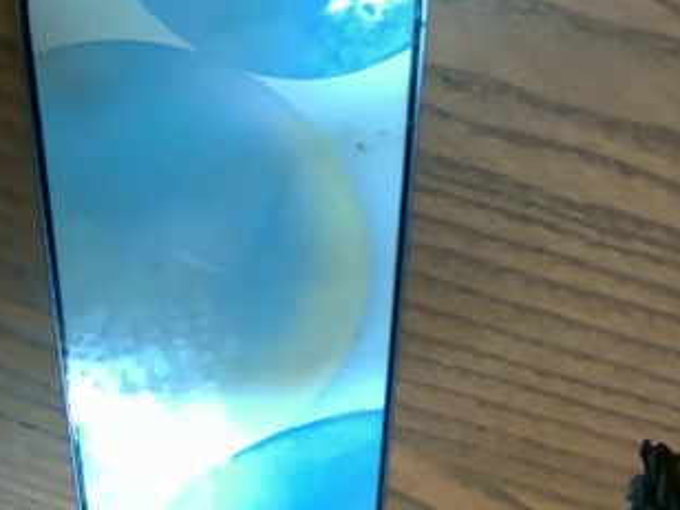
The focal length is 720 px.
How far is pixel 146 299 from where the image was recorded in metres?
0.15

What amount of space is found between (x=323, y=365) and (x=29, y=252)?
69 millimetres

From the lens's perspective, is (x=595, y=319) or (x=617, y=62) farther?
(x=595, y=319)

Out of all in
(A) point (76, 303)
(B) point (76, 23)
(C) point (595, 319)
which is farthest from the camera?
(C) point (595, 319)

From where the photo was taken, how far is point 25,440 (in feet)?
0.56

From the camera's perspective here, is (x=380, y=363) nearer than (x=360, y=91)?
No

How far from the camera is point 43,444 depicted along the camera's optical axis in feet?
0.56

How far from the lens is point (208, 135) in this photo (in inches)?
5.48

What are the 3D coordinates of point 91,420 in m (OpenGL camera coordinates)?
(-0.057, -0.038, -0.161)

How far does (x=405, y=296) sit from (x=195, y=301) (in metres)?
0.05

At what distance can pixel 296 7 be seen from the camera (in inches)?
5.20

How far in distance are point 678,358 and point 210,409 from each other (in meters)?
0.12

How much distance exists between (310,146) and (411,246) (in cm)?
3.8

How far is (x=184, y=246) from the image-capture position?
148mm

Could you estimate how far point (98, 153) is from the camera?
0.450 ft

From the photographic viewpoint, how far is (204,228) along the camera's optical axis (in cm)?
14.7

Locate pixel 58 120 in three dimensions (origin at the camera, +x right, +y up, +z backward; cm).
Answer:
(-5.4, 2.6, -13.3)

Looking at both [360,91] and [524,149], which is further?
[524,149]

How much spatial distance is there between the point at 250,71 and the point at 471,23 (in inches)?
1.89

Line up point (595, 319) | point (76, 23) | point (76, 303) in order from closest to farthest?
1. point (76, 23)
2. point (76, 303)
3. point (595, 319)

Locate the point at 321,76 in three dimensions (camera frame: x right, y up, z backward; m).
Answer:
(-0.004, 0.035, -0.138)

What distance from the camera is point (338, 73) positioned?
13.8cm

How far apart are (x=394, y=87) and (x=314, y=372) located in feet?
0.22
